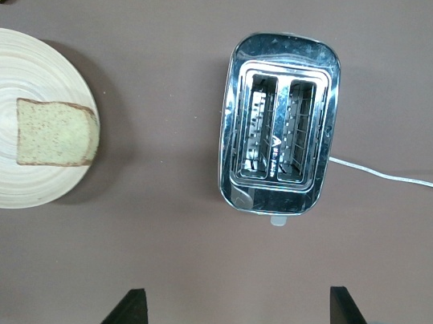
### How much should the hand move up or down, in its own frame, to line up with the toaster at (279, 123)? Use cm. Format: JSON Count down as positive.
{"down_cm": -10.7}

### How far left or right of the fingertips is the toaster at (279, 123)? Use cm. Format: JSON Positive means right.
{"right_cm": 4.2}

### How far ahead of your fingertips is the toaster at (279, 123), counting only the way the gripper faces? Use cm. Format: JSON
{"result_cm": 27.5}

